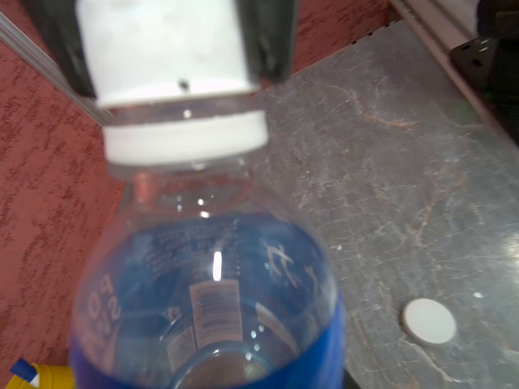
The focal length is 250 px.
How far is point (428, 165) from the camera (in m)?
0.306
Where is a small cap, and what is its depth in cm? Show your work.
Position in the image: (428, 318)
Edges: (415, 337), (443, 305)
Span in the image = sqrt((443 - 415)**2 + (337 - 305)**2) = 43 px
Physical span ~ 3.9 cm
Depth = focal length * physical span / span in the image = 250 * 3.9 / 43 = 22.7 cm
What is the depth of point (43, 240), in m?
0.525
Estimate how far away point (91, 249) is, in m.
0.612
